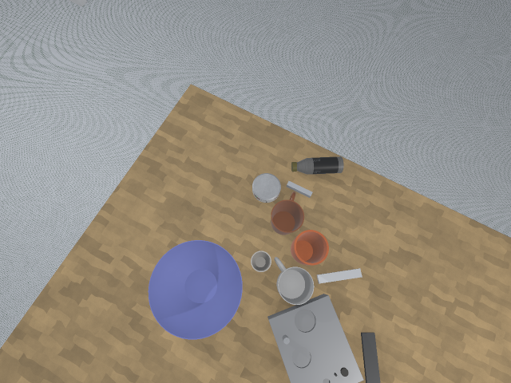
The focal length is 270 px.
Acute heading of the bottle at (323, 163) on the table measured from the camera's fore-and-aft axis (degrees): 85
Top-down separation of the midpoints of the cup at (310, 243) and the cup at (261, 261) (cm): 12.5
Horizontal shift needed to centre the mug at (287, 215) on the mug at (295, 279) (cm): 17.3
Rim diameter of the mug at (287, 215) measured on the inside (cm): 8.2
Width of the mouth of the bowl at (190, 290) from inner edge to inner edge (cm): 23.1
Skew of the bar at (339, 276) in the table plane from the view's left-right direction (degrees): 8
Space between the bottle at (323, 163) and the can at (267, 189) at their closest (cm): 5.1
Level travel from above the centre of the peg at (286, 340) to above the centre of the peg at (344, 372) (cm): 15.7
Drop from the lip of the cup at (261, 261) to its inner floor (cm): 6.1
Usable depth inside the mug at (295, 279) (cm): 8.3
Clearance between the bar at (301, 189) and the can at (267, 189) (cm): 2.0
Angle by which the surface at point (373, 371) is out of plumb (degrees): 90
